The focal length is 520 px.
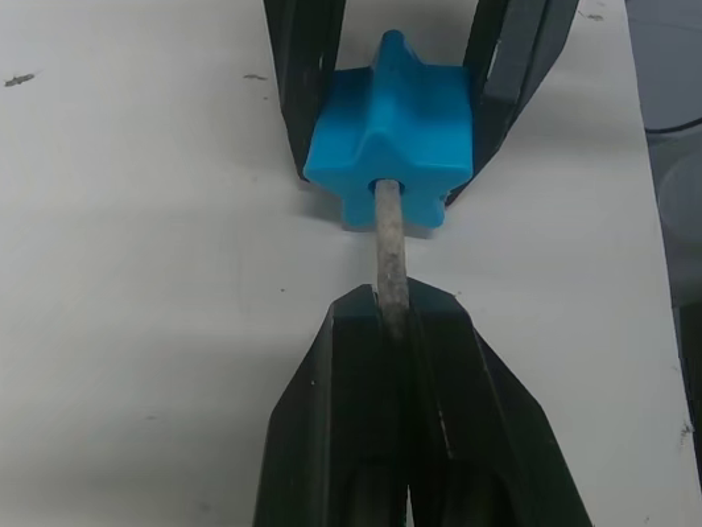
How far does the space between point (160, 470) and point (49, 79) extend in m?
0.107

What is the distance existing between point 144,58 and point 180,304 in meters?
0.072

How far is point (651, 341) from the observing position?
117 mm

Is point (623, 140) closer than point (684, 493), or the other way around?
point (684, 493)

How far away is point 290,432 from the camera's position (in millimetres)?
64

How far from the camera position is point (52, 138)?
132 mm

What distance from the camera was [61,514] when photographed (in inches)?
4.03

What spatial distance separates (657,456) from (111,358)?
118 millimetres

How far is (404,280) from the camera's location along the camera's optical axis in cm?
9.0

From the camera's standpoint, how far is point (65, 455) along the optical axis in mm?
106

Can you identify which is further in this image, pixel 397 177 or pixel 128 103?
pixel 128 103

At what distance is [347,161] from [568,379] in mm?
67

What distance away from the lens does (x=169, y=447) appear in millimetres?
107

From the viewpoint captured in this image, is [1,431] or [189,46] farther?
[189,46]

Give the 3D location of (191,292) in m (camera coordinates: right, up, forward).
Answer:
(-0.036, -0.007, 0.118)

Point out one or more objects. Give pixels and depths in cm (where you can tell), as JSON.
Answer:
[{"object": "thin green lace", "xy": [388, 242]}, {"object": "bright blue plastic block", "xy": [396, 128], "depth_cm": 9.6}]

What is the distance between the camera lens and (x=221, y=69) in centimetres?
14.0

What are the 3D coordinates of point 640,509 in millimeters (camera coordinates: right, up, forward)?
(58, -49, 105)
